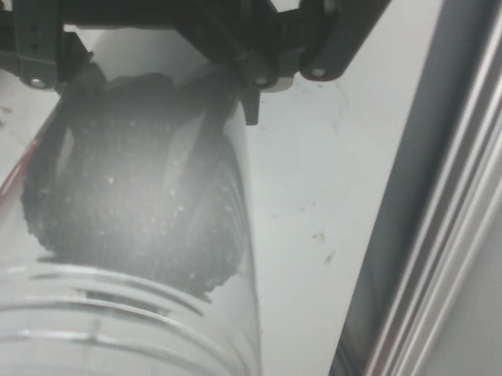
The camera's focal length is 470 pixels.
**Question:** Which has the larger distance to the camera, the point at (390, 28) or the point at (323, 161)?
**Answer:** the point at (323, 161)

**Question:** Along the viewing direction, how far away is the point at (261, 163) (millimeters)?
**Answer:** 405 millimetres

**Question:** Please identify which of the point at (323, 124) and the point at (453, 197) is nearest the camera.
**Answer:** the point at (323, 124)

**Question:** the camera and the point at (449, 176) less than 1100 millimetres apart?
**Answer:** yes

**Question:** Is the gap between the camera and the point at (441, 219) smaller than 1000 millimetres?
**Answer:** yes

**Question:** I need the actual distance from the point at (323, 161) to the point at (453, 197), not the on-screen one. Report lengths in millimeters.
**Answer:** 239 millimetres

